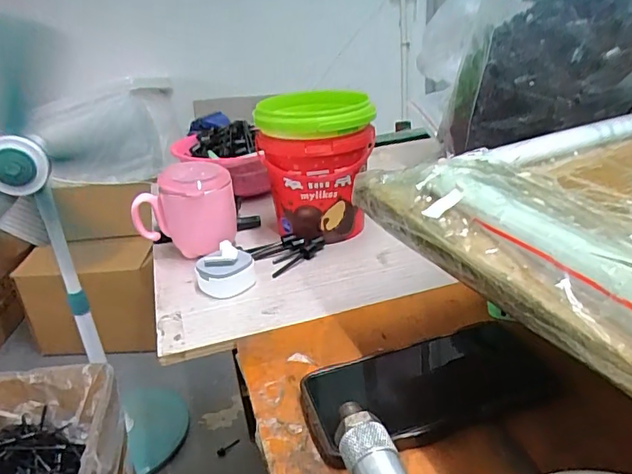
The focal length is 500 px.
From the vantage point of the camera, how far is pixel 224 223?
0.576m

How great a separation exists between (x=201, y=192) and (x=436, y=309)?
266mm

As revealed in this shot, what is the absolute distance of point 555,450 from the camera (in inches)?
11.48

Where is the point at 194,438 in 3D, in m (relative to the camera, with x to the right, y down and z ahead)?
(-0.321, 0.534, 1.312)

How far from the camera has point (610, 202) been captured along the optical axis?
28.4cm

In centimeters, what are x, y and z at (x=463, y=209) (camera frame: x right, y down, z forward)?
(8.4, -1.6, 28.1)

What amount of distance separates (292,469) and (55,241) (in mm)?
912

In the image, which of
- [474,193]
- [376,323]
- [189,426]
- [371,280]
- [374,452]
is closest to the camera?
[374,452]

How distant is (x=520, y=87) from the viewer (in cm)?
41.4

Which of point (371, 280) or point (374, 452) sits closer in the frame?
point (374, 452)

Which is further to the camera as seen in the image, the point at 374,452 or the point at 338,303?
the point at 338,303

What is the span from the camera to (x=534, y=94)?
1.365 ft

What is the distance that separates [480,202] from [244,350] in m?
0.230

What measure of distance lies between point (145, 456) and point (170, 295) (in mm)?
1007

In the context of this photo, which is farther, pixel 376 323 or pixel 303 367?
pixel 376 323

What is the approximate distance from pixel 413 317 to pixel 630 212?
7.92 inches

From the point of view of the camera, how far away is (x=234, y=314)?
0.460 meters

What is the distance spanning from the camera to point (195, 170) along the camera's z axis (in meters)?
0.544

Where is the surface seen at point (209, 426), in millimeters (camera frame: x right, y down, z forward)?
(-284, 504, 1318)

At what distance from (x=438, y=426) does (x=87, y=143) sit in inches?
74.68

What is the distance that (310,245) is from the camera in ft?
1.812

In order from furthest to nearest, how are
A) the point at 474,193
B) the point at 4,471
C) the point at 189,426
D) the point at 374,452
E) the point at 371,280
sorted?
the point at 189,426, the point at 4,471, the point at 371,280, the point at 474,193, the point at 374,452

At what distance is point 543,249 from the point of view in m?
0.223
